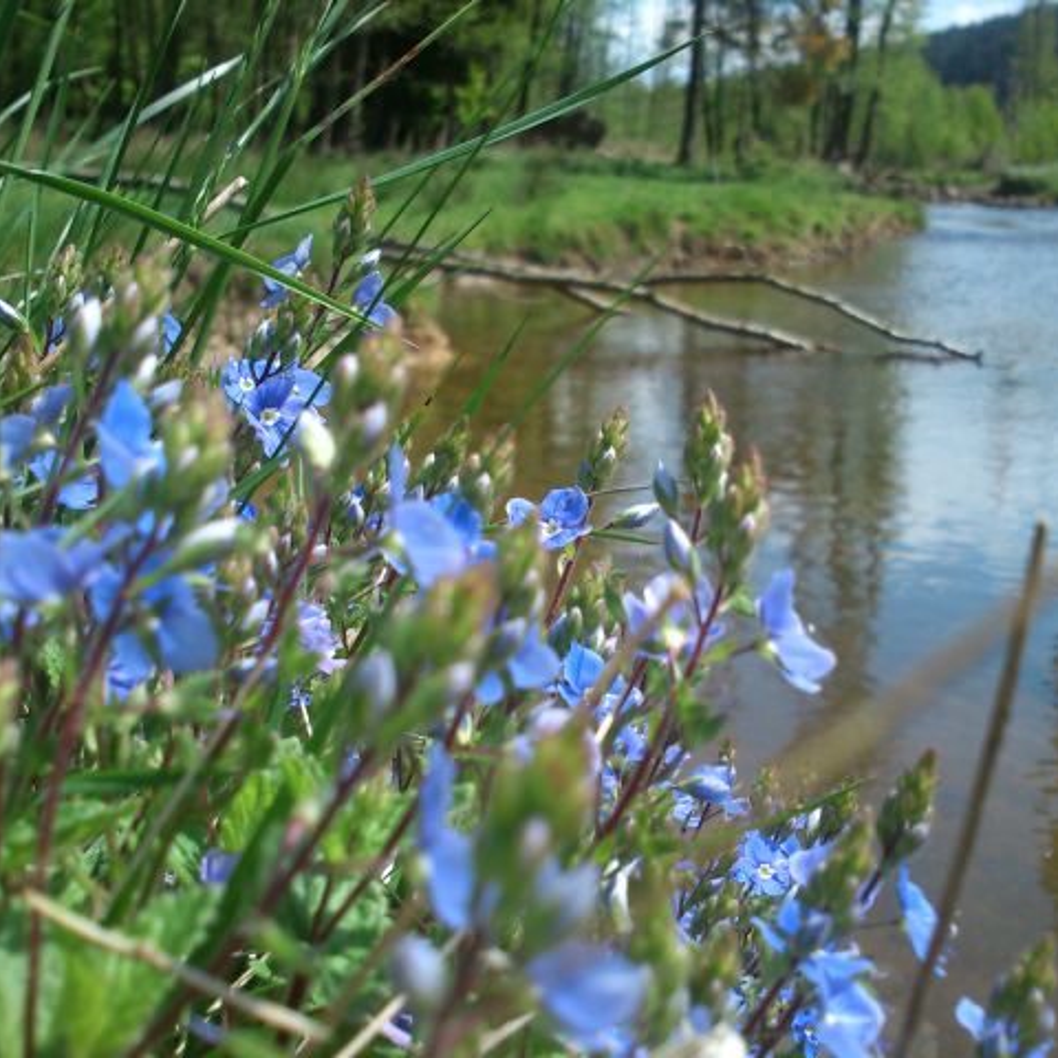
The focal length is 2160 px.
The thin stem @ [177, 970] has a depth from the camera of 29.2 cm.
